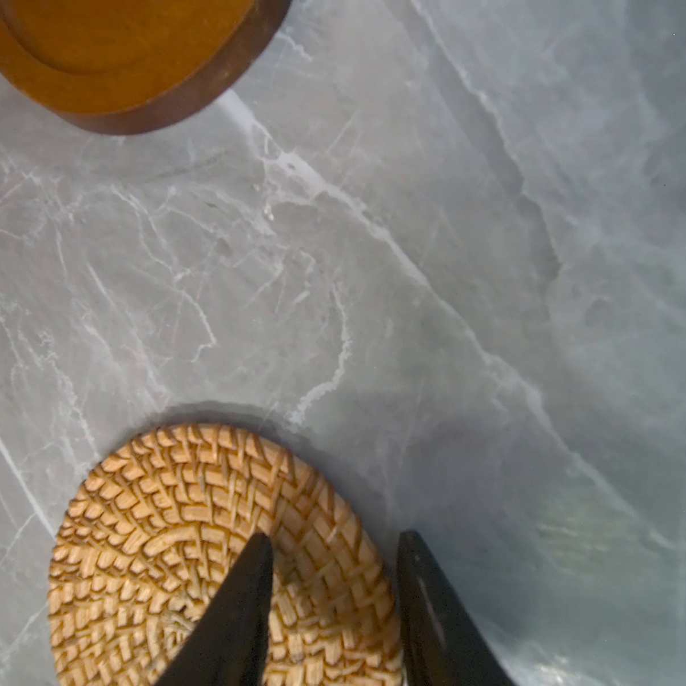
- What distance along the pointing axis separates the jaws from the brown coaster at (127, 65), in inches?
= 2.5
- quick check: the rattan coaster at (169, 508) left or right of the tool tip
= left
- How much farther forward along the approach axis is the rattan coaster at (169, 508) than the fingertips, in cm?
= 1.4
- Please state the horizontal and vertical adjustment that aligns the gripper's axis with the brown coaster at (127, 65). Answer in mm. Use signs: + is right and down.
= (-59, -103)
